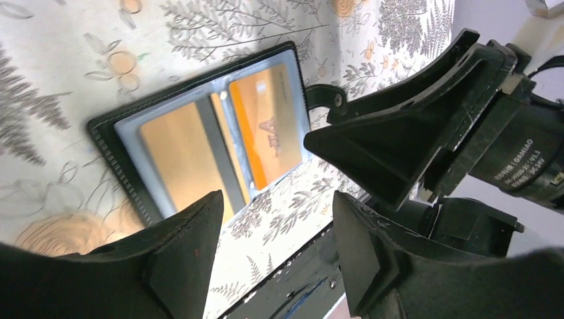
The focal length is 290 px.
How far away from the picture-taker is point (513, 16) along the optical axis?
0.478 m

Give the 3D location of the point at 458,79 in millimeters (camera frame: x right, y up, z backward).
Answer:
(86, 41, -138)

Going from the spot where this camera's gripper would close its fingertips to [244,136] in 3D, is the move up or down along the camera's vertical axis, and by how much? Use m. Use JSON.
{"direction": "up", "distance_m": 0.037}

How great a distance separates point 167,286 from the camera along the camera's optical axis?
0.257ft

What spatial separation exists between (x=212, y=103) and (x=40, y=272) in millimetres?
147

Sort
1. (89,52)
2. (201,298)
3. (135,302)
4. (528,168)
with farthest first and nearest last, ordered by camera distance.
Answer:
(528,168) > (89,52) > (201,298) > (135,302)

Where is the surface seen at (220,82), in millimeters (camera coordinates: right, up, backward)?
(-40, 51, -182)

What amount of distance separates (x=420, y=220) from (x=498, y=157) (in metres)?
0.216

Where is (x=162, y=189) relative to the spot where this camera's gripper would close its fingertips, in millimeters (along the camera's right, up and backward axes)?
(-67, 4, -14)

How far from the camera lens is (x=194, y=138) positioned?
0.562 ft

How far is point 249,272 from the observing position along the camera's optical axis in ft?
0.804

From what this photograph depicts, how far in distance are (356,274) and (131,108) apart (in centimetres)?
13.4

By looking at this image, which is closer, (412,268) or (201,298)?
(412,268)

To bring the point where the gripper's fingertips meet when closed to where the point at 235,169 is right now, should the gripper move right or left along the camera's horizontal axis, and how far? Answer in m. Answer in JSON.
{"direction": "left", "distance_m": 0.031}

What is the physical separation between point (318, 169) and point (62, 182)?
0.688 feet

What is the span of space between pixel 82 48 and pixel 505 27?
2.042 ft

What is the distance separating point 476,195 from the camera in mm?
615

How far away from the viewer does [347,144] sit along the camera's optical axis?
193mm

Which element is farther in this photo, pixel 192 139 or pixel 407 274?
pixel 192 139

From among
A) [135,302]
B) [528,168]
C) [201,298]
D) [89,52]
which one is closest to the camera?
[135,302]

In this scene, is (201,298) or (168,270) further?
(201,298)

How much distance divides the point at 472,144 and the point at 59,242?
221 millimetres

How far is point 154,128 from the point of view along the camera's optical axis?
0.153 meters

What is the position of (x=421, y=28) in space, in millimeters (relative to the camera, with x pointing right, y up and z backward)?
(203, 197, -418)

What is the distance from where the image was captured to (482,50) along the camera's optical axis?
0.422 ft

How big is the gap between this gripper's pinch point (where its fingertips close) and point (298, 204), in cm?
13.3

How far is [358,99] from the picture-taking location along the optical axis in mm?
238
